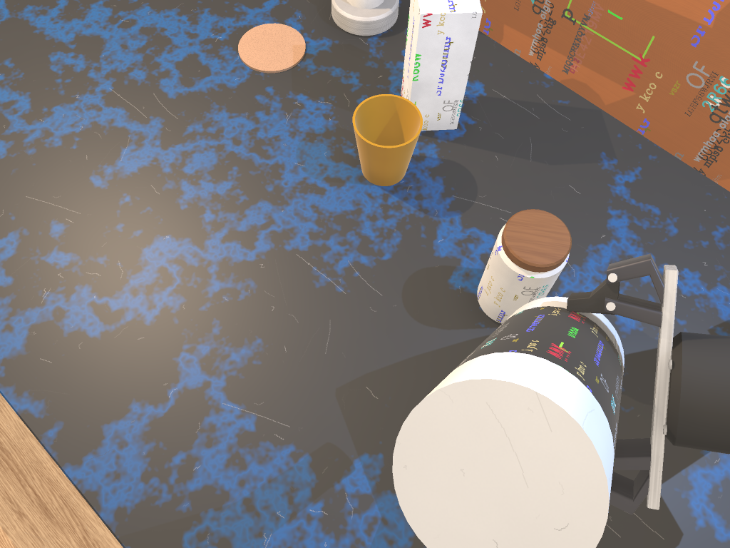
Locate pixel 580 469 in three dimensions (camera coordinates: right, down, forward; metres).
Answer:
(0.071, 0.065, 0.212)

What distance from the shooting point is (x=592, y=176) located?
0.879 metres

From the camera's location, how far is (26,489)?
1.453 metres

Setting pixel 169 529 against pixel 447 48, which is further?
pixel 447 48

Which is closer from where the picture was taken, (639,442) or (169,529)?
(639,442)

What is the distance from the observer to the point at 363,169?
850 mm

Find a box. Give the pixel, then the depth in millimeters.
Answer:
(440, 58), 793 millimeters

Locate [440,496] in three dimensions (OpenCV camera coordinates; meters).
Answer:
(0.028, 0.081, 0.233)

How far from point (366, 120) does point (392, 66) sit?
0.603ft

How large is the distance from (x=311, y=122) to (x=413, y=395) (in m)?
0.422

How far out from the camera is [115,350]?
2.435 ft

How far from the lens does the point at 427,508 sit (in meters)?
0.236

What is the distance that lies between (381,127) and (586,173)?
0.953 ft

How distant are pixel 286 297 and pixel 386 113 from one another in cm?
27.5

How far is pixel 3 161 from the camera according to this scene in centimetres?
86.7

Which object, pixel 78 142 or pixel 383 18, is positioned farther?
pixel 383 18

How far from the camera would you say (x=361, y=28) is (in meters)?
0.983

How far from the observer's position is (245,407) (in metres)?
0.714

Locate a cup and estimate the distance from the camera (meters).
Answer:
(388, 130), 0.858 meters
